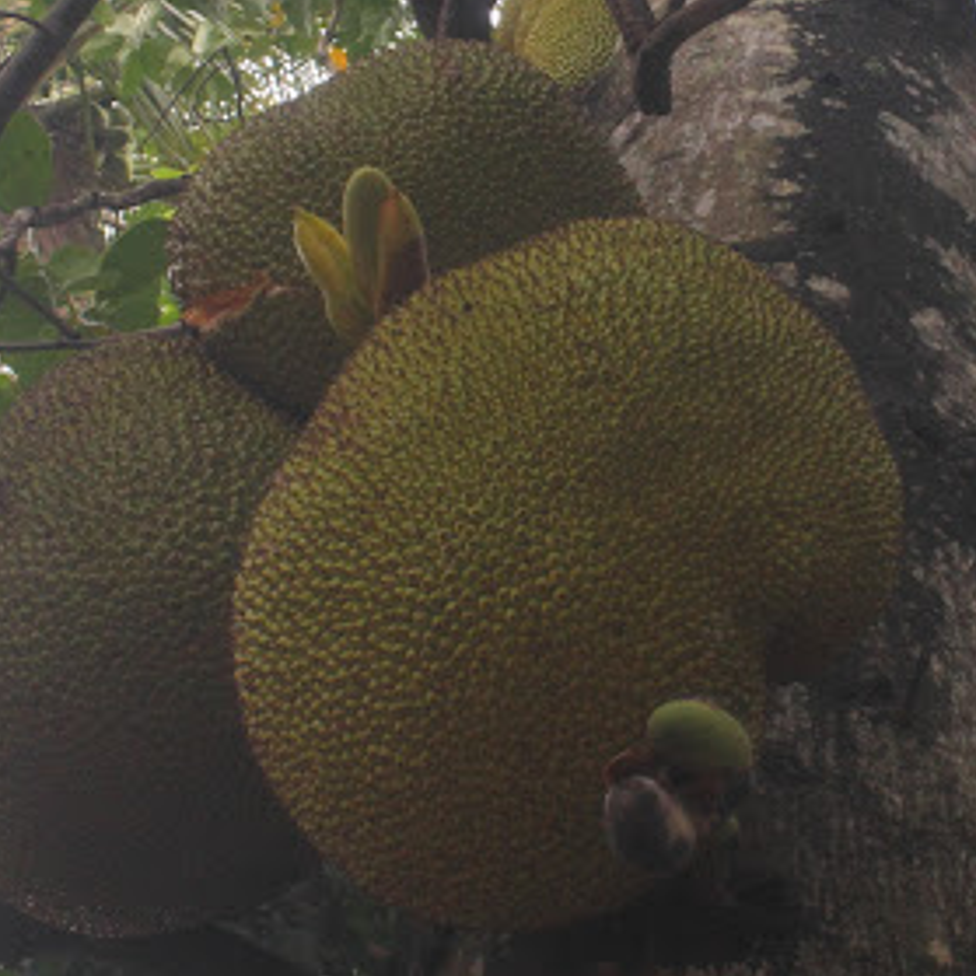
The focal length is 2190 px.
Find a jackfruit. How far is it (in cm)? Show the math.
Pixel: (550, 557)
Edge pixels: (320, 844), (774, 285)
Size in pixels = √((774 − 320)² + (844 − 285)²) = 720 px
Actual size ≈ 35.4 cm
Depth = focal length × actual size ÷ size in pixels = 2190 × 35.4 ÷ 720 = 107.7 cm
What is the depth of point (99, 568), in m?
1.234
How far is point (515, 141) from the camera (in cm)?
138.6
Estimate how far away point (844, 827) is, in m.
1.076
